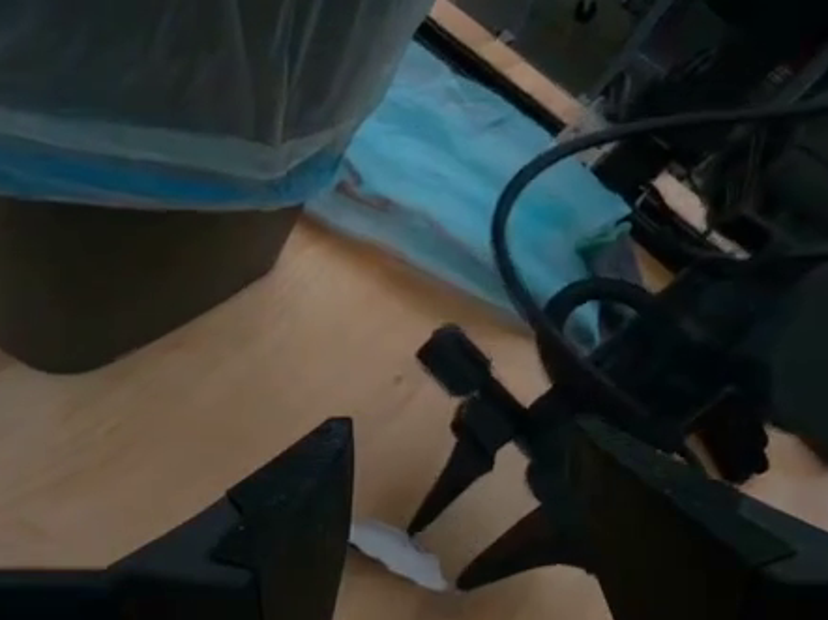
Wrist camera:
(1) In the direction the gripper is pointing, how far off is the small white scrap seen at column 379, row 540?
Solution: The forward distance from the fingertips along the gripper's pointing direction to the small white scrap seen at column 379, row 540 is 18.5 cm.
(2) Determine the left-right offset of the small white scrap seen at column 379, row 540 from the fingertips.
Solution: The left-right offset of the small white scrap seen at column 379, row 540 with respect to the end effector is 2.8 cm left.
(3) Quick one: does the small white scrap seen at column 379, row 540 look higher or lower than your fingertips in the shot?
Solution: In the shot, the small white scrap seen at column 379, row 540 appears lower than the fingertips.
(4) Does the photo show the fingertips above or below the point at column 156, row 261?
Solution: In the photo, the fingertips are below the point at column 156, row 261.
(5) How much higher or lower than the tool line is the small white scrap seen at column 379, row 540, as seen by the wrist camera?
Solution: For the arm to point straight at the small white scrap seen at column 379, row 540, its up/down shift in the gripper's own frame is 16.5 cm down.
